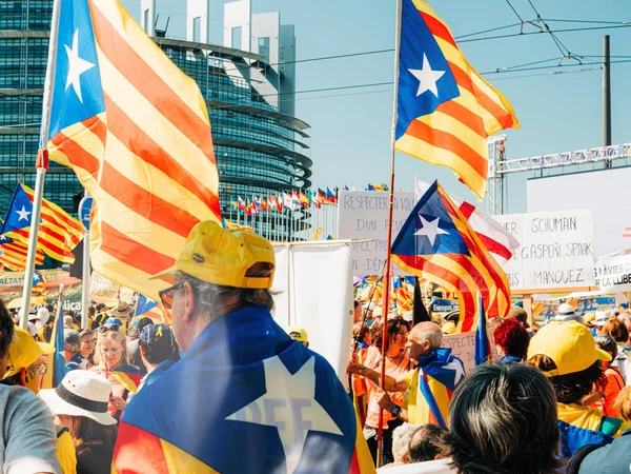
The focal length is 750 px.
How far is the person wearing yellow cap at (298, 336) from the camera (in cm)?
524.2
